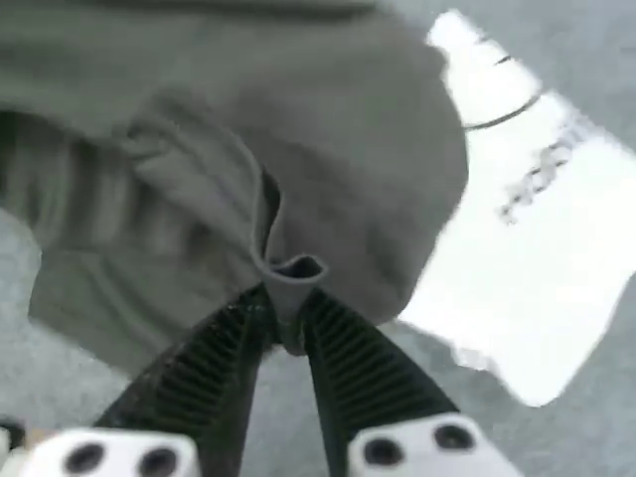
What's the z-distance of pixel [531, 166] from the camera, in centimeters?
It's about 23.0 cm away.
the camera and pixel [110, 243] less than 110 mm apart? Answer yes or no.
no
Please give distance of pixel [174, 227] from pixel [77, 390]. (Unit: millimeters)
Roughly 110 mm in a straight line.
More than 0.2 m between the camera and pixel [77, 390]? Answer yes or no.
yes
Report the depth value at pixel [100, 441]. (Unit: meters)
0.073 m or so.
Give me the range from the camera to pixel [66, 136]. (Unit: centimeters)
It's about 20.0 cm away.
